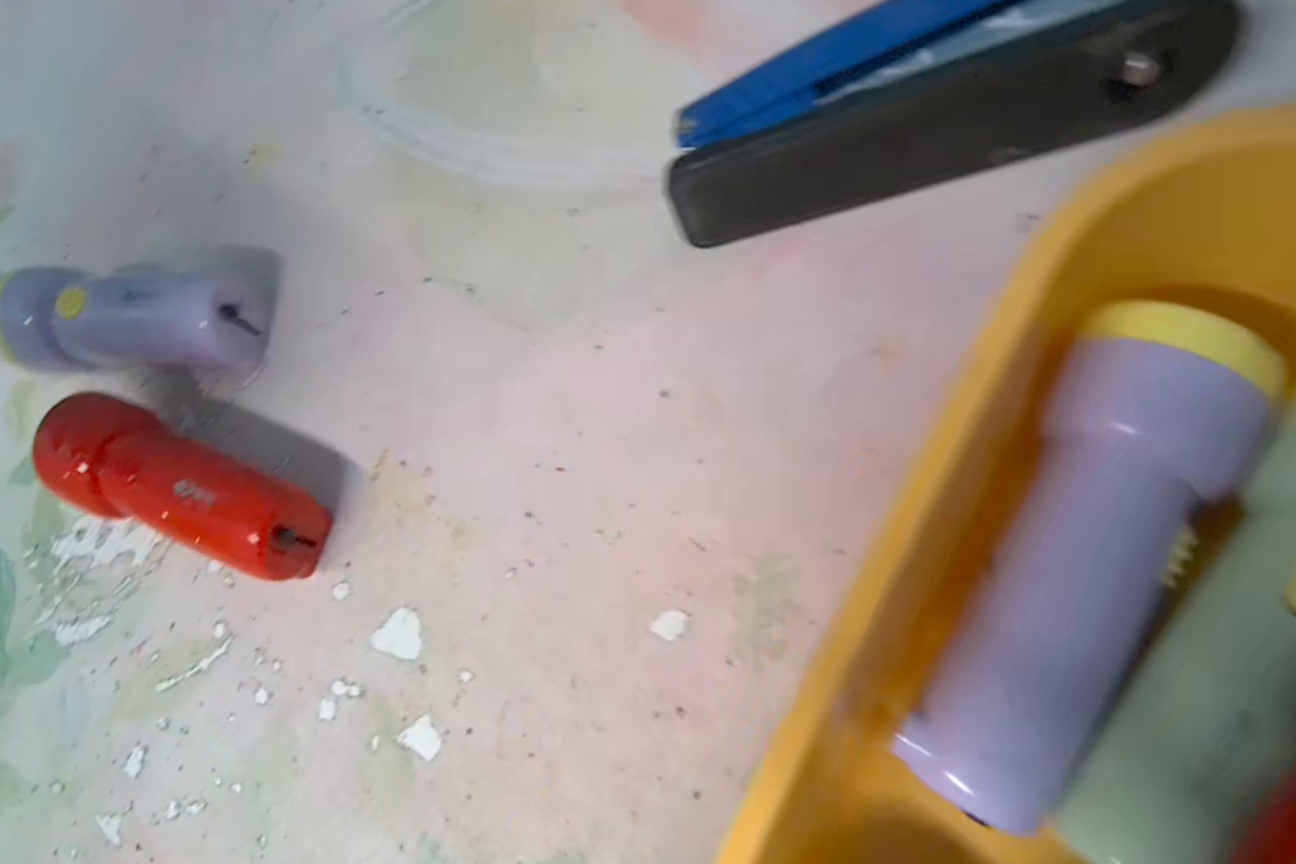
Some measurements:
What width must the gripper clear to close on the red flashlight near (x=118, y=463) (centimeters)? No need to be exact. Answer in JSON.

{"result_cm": 3}

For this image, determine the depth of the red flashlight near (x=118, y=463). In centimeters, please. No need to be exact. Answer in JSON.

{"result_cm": 32}

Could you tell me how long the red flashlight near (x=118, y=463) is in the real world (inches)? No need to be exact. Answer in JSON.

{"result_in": 5}

